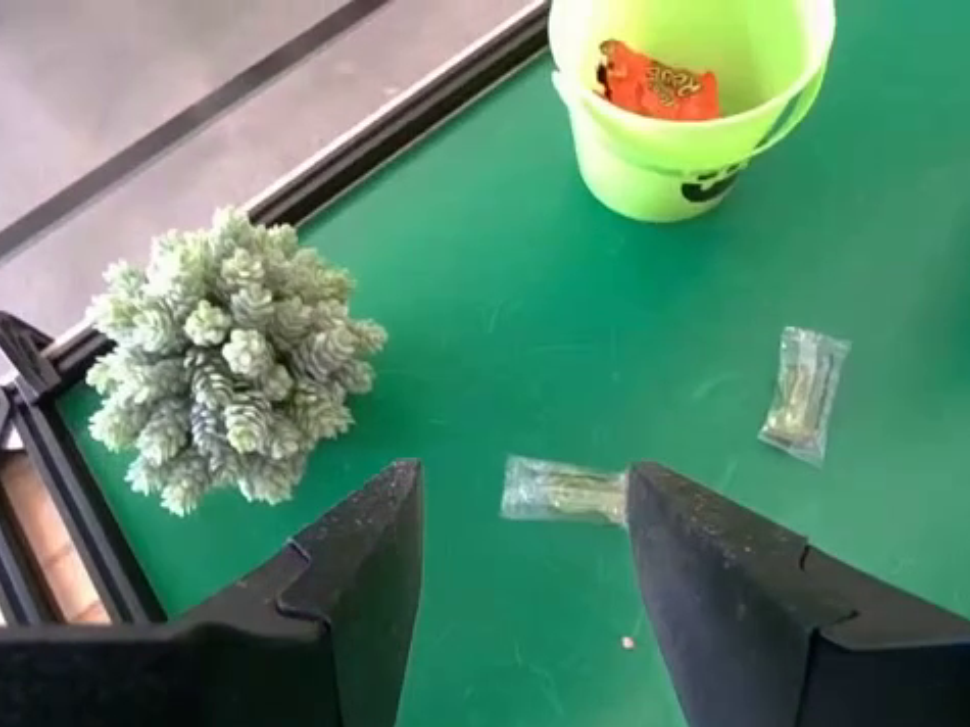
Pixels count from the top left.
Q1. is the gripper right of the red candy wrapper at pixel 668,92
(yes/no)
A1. no

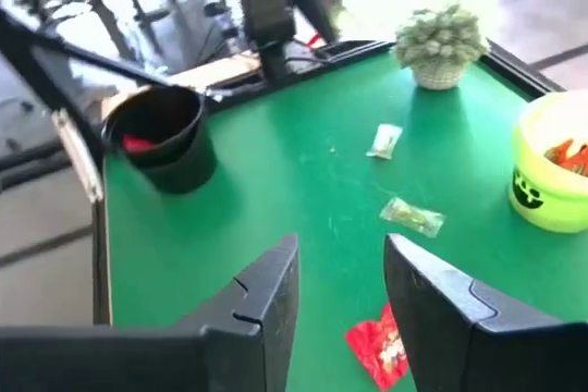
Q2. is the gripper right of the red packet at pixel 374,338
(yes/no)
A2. no

